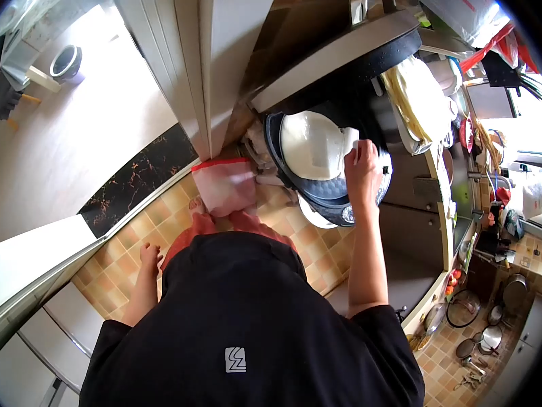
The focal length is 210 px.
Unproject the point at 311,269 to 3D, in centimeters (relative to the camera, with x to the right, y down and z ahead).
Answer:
(31.3, 49.5, 151.8)

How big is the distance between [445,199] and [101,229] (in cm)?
205.8

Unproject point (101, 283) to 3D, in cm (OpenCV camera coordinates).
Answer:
(-121.4, 57.8, 105.8)

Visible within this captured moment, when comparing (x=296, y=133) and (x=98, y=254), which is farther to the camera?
(x=98, y=254)

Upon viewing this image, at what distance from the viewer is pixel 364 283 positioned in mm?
353

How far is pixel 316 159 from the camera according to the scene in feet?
1.644

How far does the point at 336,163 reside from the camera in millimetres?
523

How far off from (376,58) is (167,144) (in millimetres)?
1295

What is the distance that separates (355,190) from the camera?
389 mm

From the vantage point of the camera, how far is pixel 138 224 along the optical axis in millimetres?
1119

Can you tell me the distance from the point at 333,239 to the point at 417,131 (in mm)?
1253

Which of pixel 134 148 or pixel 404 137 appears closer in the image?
pixel 404 137

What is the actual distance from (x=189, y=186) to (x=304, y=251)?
0.925m

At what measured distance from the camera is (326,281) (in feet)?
5.320

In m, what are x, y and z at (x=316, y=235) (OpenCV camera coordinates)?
(0.341, 0.238, 1.528)

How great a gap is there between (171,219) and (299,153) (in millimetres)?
996

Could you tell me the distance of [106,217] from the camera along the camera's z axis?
1040 mm

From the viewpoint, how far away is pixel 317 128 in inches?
19.24

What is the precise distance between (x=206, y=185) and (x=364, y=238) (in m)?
0.966

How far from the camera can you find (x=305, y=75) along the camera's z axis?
0.609 ft
